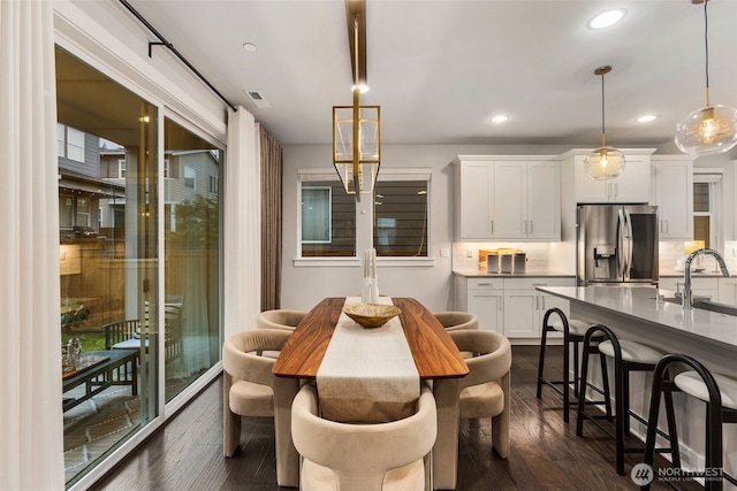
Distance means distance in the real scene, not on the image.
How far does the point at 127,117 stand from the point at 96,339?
1.36 metres

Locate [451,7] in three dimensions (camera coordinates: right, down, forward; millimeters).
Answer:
(491, -1401, 2100)

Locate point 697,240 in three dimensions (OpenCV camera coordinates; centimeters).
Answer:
(456, -6, 495)

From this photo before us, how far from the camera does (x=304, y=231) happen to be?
16.7 feet

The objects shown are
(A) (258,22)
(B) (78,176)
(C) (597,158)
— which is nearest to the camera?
(B) (78,176)

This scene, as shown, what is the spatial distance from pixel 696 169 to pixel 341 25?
5.46 m

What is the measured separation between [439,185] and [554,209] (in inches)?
59.5

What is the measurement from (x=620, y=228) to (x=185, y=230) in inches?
187

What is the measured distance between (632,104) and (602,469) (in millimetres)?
3360

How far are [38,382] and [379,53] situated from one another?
2638mm

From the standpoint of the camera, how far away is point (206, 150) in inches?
134

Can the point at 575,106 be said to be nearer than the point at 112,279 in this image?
No

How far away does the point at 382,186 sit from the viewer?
5.09 meters

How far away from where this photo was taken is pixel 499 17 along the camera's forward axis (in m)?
2.20

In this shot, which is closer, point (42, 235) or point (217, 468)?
point (42, 235)

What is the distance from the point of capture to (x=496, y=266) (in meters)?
4.70

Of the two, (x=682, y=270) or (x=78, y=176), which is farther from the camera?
(x=682, y=270)

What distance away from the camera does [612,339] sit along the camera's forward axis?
6.77 feet

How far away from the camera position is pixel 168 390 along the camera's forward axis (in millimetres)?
2730

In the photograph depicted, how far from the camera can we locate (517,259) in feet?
15.2

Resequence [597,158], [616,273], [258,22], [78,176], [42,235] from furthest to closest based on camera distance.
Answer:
1. [616,273]
2. [597,158]
3. [258,22]
4. [78,176]
5. [42,235]

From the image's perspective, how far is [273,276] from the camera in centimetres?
442

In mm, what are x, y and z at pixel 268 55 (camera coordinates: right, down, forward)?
(-729, -1390, 2613)
